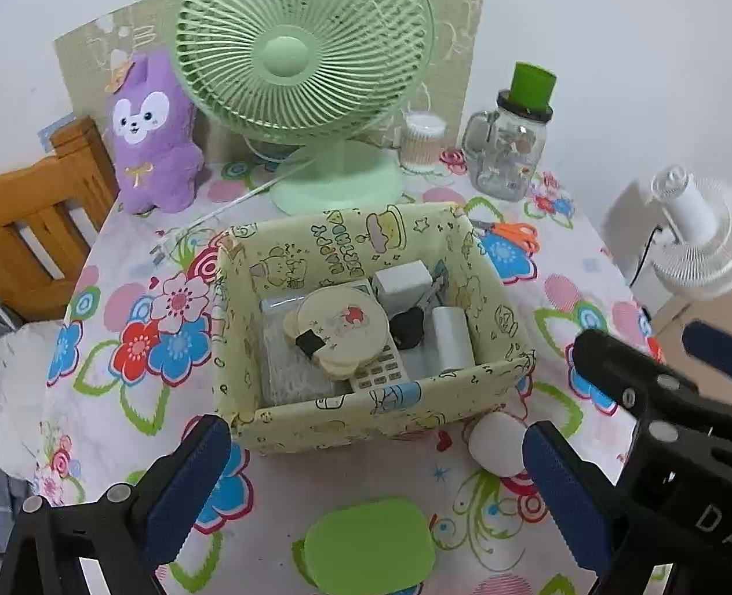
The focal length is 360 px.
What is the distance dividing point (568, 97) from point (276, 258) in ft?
1.791

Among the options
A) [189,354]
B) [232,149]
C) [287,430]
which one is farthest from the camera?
[232,149]

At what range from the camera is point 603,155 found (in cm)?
56.0

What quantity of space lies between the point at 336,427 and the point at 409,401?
4.7 cm

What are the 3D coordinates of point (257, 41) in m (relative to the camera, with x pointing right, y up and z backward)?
(-0.079, 0.186, -0.200)

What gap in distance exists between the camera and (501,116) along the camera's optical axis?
37.3 centimetres

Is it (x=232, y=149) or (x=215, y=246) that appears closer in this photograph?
(x=215, y=246)

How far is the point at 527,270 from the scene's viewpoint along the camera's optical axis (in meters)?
0.376

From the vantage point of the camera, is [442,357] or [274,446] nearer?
[274,446]

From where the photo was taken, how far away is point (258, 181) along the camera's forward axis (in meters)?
0.461

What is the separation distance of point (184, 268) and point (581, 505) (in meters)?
0.405

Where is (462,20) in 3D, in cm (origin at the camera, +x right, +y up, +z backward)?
(12.7, 38.1, -36.4)

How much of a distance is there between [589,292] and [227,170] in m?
0.516

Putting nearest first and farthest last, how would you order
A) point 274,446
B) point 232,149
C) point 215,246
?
point 274,446
point 215,246
point 232,149

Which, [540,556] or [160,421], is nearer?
[540,556]

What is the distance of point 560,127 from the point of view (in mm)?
514

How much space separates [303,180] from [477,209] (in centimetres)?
22.4

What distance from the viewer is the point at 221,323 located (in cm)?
21.3

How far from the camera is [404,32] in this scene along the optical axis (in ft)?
0.687

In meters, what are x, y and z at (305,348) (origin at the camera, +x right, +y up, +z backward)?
(-0.044, -0.037, -0.256)

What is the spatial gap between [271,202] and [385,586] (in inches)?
16.75

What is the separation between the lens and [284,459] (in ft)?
0.828

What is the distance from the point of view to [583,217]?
44.9 centimetres
